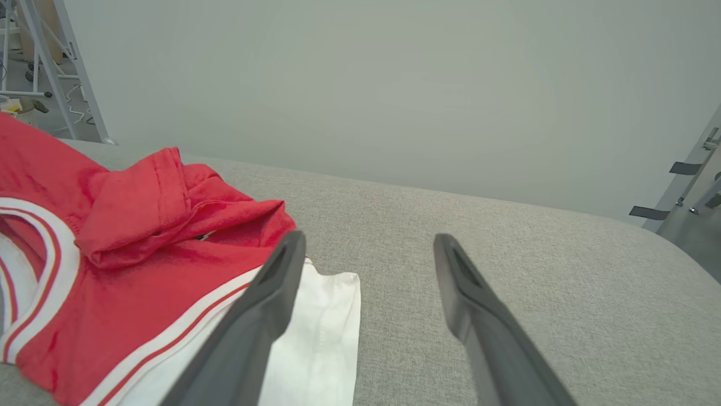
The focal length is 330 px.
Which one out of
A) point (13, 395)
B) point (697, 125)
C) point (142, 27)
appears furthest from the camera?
point (142, 27)

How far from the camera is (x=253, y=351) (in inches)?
2.68

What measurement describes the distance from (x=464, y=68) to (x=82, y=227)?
52.8cm

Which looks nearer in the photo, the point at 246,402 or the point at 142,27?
the point at 246,402

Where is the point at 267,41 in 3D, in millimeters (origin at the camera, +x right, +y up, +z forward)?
(-162, 280, 566)

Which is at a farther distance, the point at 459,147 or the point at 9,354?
the point at 459,147

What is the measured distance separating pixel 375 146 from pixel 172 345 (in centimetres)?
49.5

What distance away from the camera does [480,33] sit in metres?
0.496

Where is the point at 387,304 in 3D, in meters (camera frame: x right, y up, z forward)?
(0.020, -0.077, 0.244)

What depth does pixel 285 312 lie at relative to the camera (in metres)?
0.084

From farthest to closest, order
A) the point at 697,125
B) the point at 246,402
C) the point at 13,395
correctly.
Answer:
the point at 697,125
the point at 13,395
the point at 246,402

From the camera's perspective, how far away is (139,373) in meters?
0.177

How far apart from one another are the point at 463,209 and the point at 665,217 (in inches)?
19.02

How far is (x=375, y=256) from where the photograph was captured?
11.35 inches

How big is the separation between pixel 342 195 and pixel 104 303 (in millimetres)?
248

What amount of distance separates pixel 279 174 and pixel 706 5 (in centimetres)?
62.3

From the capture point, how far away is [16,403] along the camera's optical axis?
6.45 inches

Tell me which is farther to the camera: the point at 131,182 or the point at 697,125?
the point at 697,125

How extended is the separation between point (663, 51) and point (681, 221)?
4.093 ft

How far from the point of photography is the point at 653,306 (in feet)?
0.899

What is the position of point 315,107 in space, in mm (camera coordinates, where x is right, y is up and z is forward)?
(-84, 177, 608)

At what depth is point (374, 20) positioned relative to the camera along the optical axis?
1.688ft

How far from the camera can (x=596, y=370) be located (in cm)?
21.3
